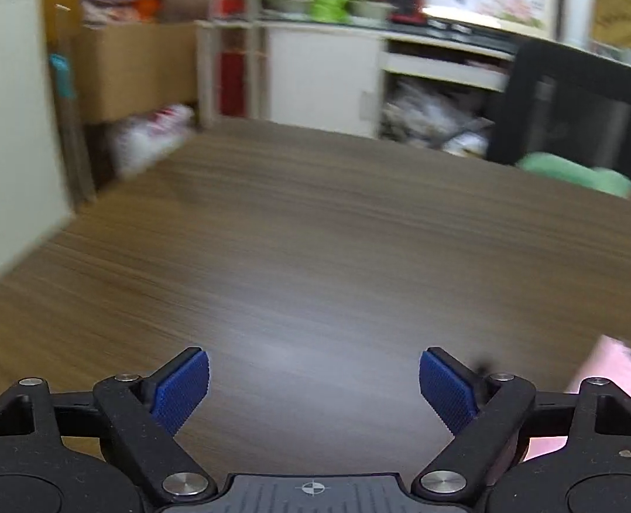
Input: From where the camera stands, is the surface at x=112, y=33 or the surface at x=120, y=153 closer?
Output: The surface at x=112, y=33.
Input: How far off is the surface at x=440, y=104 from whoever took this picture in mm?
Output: 1432 millimetres.
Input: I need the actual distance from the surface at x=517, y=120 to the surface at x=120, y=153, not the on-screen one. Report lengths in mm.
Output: 1303 millimetres.
